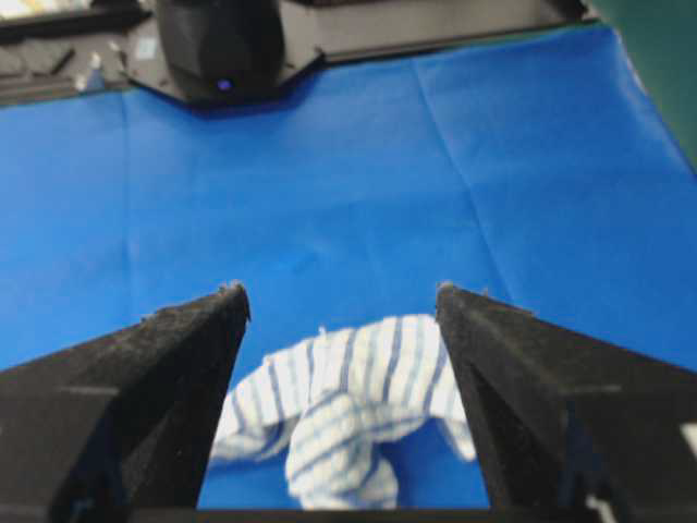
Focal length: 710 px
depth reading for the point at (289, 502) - 422 mm.
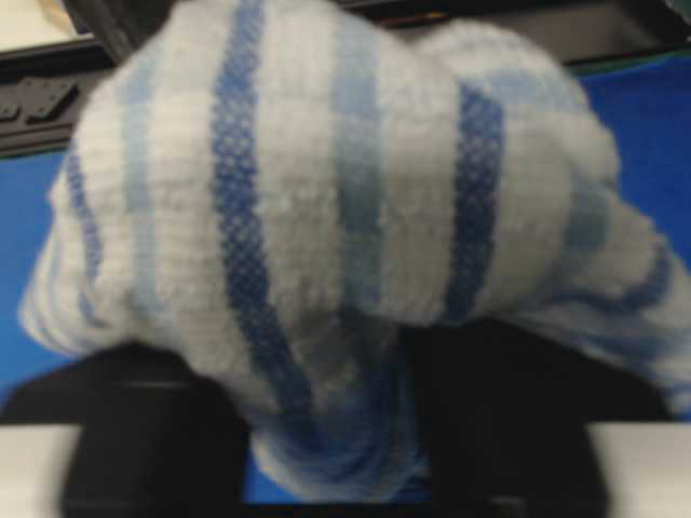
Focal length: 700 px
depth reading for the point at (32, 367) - 439 mm.
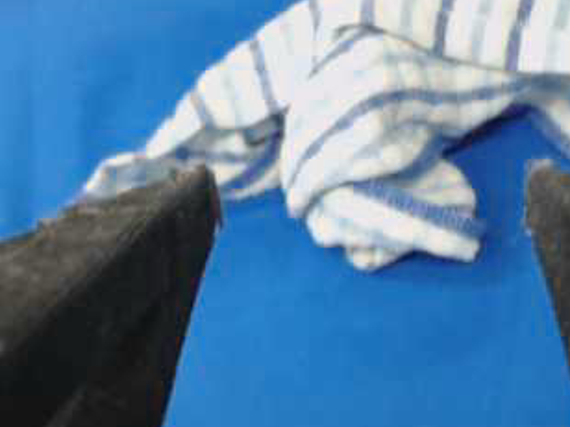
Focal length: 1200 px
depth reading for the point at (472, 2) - 413 mm.
